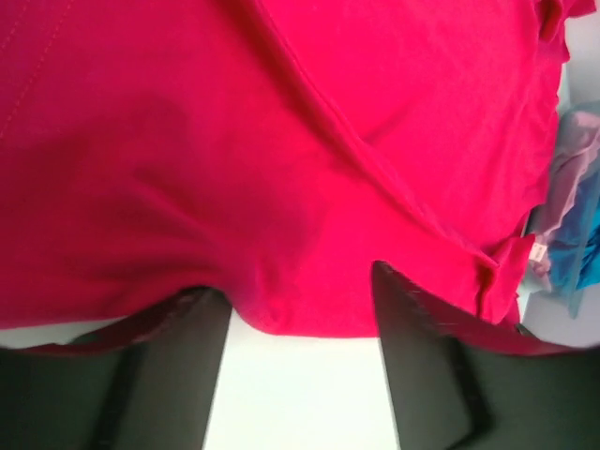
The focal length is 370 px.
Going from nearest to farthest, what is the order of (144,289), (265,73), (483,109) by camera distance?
(144,289) → (265,73) → (483,109)

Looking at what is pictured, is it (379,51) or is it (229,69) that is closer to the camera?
(229,69)

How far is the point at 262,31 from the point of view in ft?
0.439

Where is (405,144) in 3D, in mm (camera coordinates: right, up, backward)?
(65, 49, -228)

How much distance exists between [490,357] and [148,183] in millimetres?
103

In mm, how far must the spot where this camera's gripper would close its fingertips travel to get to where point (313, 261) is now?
29

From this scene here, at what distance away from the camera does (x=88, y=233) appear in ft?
0.341

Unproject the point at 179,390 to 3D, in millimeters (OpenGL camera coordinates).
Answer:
(-29, -40, -86)

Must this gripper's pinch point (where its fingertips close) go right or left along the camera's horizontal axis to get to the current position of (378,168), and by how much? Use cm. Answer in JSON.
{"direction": "right", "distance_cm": 4.3}

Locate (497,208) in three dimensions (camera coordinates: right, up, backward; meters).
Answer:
(0.214, 0.016, -0.397)

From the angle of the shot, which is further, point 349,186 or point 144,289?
point 349,186

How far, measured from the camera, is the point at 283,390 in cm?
18.7

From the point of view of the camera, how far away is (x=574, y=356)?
4.1 centimetres

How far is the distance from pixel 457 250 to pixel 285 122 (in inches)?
9.08

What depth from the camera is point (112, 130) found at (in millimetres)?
105

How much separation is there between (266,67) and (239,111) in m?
0.021

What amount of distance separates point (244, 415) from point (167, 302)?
0.098 meters

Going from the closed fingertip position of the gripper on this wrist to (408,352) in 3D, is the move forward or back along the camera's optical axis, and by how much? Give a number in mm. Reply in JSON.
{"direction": "back", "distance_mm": 55}

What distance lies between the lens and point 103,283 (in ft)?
0.359

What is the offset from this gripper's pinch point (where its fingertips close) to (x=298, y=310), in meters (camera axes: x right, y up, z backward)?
(0.000, -0.024, -0.026)

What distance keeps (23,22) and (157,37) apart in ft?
0.120

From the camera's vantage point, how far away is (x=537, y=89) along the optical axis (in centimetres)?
43.3

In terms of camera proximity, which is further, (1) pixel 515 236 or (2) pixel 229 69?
(1) pixel 515 236

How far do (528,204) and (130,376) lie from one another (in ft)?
1.803

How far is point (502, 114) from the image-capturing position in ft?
1.193

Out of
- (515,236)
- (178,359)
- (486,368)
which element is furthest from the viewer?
(515,236)

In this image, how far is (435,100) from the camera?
249 mm
